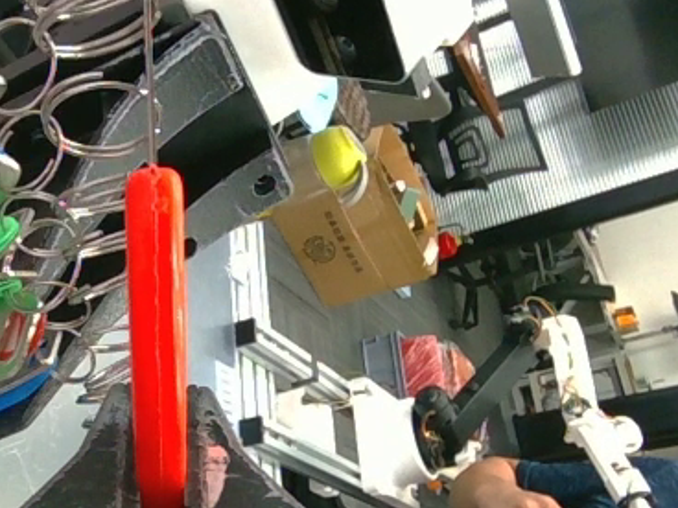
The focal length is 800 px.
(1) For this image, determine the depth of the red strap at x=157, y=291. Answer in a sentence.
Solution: The z-distance from the camera to the red strap at x=157, y=291 is 0.09 m.
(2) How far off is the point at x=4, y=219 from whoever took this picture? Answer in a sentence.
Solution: Seen from the camera, the point at x=4, y=219 lies at a depth of 0.20 m.
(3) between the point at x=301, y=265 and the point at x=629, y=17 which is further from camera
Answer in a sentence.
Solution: Seen from the camera, of the point at x=301, y=265 and the point at x=629, y=17 the further one is the point at x=629, y=17.
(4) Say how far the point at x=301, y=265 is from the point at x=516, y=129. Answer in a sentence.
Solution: The real-world distance between the point at x=301, y=265 and the point at x=516, y=129 is approximately 1.54 m.
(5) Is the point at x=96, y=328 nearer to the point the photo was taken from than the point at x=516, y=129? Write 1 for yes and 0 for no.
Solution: 1
